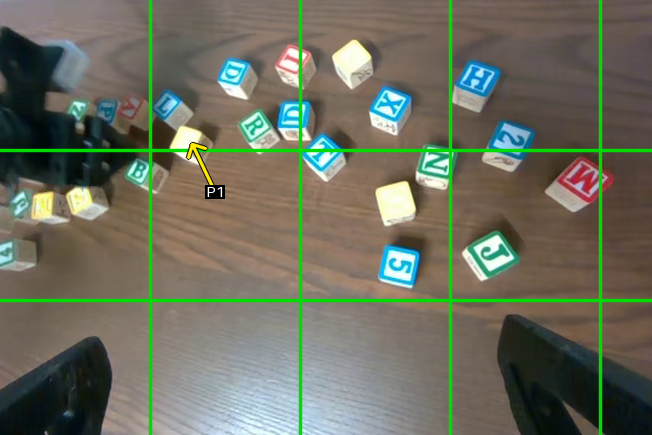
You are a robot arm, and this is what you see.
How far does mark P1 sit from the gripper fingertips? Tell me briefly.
The straight-line distance between the gripper tips and mark P1 is 0.365 m.
